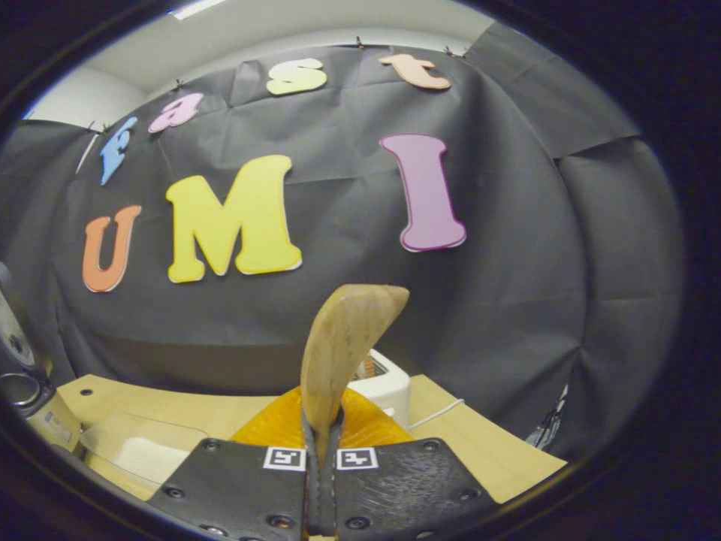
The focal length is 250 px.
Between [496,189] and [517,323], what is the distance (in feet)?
1.237

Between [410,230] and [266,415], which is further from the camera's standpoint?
[410,230]

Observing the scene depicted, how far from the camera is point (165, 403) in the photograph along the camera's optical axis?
0.399 m

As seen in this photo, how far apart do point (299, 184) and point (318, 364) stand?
1.762 feet

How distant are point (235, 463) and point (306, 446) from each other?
0.098 ft

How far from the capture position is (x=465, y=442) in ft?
0.919

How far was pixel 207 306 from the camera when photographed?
0.509m

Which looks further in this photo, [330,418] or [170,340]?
[170,340]

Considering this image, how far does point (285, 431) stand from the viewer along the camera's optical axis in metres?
0.078

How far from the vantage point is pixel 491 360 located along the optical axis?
20.64 inches

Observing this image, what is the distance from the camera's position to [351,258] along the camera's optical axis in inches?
20.69

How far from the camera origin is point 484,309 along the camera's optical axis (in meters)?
0.542

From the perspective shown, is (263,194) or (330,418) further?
(263,194)

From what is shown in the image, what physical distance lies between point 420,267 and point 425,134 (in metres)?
0.396

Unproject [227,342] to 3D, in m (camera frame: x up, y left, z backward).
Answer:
(-0.192, 0.313, -0.505)

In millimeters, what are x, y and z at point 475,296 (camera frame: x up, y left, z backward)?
(-62, -279, -546)

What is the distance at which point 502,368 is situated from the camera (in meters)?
0.506
